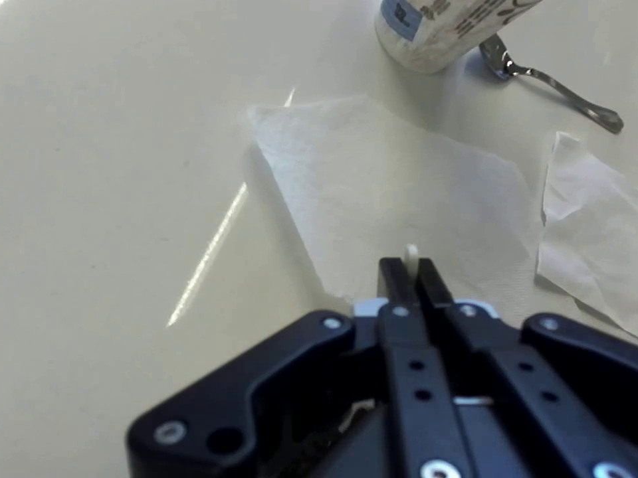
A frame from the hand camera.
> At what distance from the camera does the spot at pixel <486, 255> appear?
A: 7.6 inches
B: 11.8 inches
B
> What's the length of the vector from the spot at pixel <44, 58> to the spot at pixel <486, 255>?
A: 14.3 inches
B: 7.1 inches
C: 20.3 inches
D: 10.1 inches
D
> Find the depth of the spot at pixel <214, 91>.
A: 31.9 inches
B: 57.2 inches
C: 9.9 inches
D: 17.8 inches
C
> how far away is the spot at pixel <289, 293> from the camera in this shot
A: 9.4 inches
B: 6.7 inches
A
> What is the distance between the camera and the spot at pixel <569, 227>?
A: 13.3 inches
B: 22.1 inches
A
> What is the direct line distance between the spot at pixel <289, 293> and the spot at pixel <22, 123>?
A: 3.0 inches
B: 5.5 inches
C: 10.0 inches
B
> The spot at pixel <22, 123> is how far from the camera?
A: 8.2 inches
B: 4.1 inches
A
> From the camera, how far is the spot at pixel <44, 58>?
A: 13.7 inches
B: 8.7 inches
B
